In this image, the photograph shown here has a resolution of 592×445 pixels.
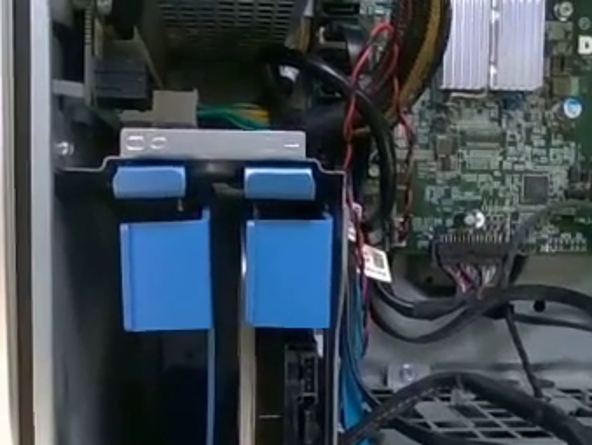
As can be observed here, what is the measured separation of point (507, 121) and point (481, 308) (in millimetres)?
83

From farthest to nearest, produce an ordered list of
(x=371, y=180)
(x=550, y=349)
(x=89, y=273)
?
1. (x=550, y=349)
2. (x=371, y=180)
3. (x=89, y=273)

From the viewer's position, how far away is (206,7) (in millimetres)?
233

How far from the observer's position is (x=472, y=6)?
309 millimetres

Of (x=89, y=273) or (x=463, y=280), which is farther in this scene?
(x=463, y=280)

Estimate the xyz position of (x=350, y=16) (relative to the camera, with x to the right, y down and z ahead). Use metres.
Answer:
(0.022, -0.086, 0.301)

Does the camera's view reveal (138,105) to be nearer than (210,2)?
Yes

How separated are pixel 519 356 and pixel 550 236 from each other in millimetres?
58

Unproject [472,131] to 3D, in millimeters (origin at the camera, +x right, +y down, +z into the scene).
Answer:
(77, -39, 313)

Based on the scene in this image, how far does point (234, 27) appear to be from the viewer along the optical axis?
25.5cm

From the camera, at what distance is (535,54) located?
309 millimetres

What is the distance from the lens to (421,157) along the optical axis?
311 millimetres

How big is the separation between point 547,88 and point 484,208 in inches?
2.36

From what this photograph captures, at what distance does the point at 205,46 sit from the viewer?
27.8cm

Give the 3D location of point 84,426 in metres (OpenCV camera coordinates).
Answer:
(-0.062, 0.060, 0.194)

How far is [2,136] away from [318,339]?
200 mm

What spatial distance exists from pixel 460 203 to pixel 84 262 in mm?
185

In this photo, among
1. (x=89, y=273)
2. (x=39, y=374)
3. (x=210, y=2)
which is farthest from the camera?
(x=210, y=2)

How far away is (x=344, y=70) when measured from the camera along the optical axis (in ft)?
0.924

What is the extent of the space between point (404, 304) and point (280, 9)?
13.8 cm

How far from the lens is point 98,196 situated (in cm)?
17.3

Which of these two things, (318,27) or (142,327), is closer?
(142,327)

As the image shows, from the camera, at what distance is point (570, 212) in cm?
31.8
